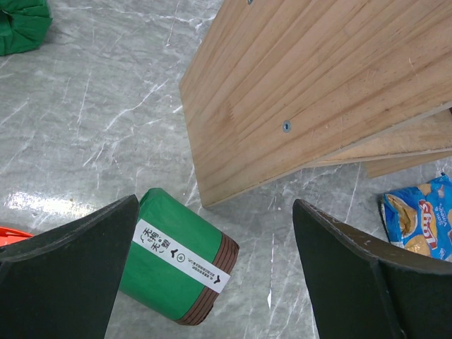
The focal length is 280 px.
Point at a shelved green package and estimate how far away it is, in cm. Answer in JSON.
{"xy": [181, 260], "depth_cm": 25.7}
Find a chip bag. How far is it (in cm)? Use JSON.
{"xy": [417, 213], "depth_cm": 53.2}
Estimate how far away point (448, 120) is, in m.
0.348
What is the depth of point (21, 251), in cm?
7.4
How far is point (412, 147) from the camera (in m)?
0.293
